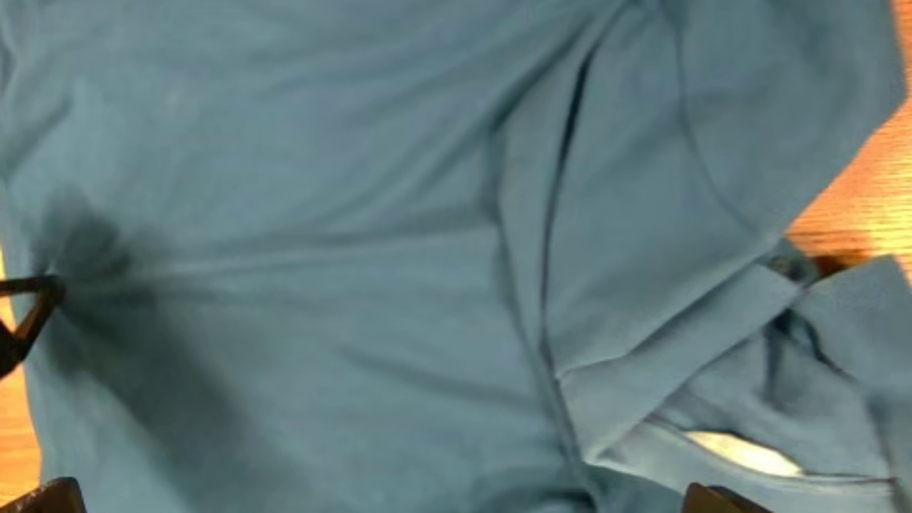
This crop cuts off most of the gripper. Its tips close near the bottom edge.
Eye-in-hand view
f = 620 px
> Looking at this frame, how far are the fingertips from the shirt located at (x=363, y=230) in centimetres? Answer in JSON.
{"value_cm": 30.0}
